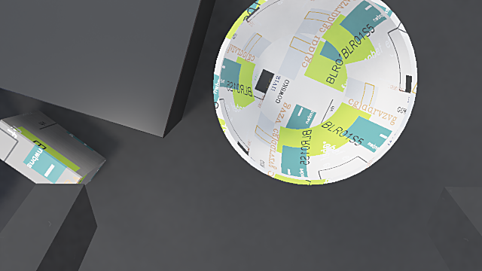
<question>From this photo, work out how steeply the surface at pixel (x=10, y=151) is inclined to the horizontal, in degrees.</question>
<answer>0 degrees</answer>
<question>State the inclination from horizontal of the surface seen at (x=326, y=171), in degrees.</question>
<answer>77 degrees</answer>
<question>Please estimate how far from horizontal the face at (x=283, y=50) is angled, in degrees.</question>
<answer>0 degrees</answer>
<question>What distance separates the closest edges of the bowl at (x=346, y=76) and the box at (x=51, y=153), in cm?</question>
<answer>9.9 centimeters</answer>
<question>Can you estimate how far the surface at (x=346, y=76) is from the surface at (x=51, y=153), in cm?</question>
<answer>20.4 centimeters</answer>
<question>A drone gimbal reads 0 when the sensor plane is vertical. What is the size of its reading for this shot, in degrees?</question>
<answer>77 degrees</answer>
